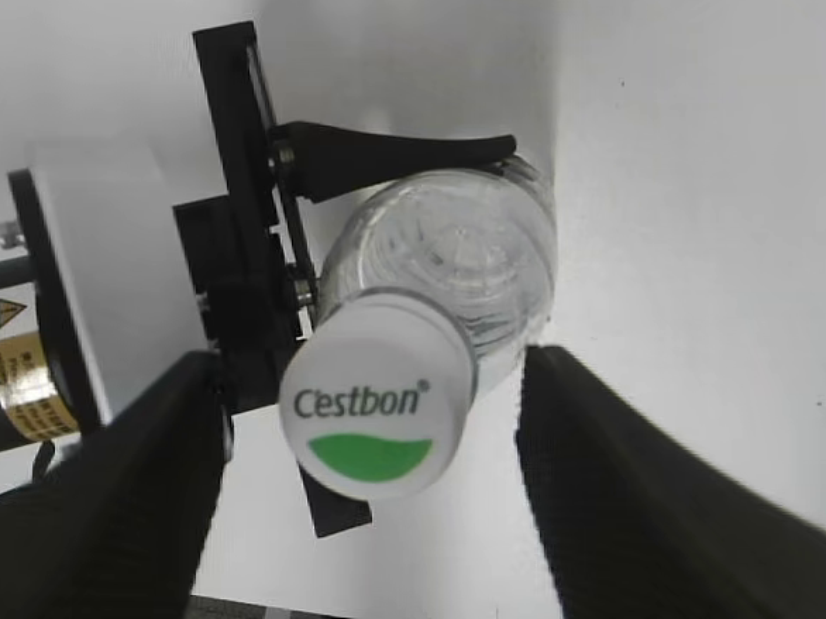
<question>gap between jaw tips and the cap @ (377, 416) in cm?</question>
<answer>0.8 centimetres.</answer>
